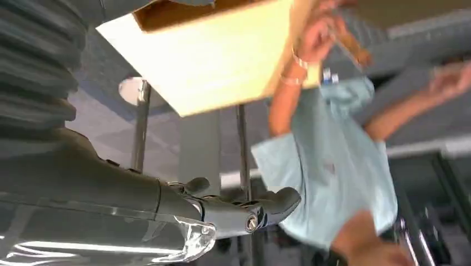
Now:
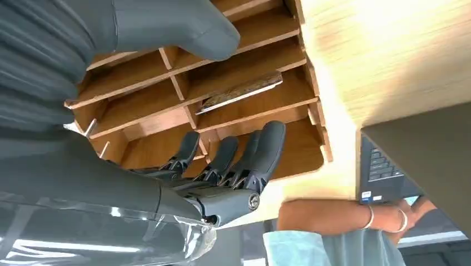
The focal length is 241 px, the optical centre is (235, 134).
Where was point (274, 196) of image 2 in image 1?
[249, 73]
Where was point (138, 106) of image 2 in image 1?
out of view
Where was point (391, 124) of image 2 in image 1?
out of view
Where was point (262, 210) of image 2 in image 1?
[238, 89]
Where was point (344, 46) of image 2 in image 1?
out of view
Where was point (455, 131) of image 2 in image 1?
out of view
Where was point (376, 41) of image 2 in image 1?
out of view
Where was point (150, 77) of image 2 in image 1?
out of view
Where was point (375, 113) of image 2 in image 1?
out of view
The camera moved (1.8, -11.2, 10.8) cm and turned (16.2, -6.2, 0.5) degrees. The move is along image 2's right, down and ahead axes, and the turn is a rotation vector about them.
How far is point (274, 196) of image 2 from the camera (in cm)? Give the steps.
Same point in image 1: (249, 73)
Lens distortion: small
Corrected for the turn = (249, 73) rotated by (-16.2, 6.2, -0.5) degrees = (275, 142)
Parallax in y = 142 - 196 = -54 px
Pixels from centre = 142 - 134 = 8 px
Depth = (focal length × move down - pixels from centre × move ahead) / parallax = (241 × (-11.2) - 8 × 10.8) / (-54) = (-2699.2 - 86.4) / (-54) = -2785.6 / (-54) = 51.6 cm
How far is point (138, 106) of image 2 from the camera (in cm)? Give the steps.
Same point in image 1: out of view, so can't triangulate
Estimated depth ≈ 21.8 cm
